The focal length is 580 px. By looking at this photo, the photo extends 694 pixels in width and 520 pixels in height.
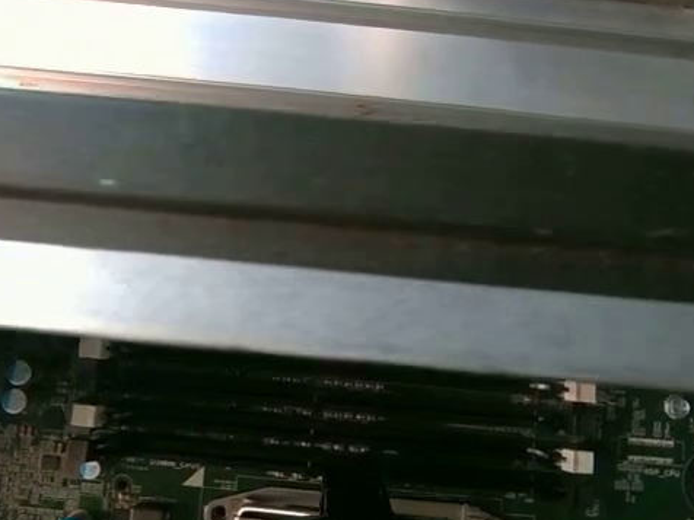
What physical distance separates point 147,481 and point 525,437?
12.2 cm

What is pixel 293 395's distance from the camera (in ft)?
0.61

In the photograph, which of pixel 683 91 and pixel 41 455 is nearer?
pixel 41 455

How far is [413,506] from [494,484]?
27 mm

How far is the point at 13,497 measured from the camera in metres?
0.18

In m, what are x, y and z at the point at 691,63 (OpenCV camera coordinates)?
(0.139, -0.079, 0.239)

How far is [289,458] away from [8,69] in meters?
0.19

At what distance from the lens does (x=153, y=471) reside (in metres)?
0.18

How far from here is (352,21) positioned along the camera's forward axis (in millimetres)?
235

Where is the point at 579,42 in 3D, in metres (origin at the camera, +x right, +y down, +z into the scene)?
(0.094, -0.088, 0.238)

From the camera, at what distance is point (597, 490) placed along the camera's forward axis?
7.44 inches

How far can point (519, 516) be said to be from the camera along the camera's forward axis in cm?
18.5

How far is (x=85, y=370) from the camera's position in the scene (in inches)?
7.13

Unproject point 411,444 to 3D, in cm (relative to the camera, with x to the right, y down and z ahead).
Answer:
(2.1, 5.9, 18.6)

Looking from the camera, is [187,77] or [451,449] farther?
[187,77]

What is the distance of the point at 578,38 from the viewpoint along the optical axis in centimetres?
23.9

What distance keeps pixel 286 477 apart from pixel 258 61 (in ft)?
0.51

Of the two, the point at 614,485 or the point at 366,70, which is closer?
the point at 614,485

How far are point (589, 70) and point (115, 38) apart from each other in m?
0.19

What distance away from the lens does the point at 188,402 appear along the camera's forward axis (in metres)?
0.18

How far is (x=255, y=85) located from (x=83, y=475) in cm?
15.3
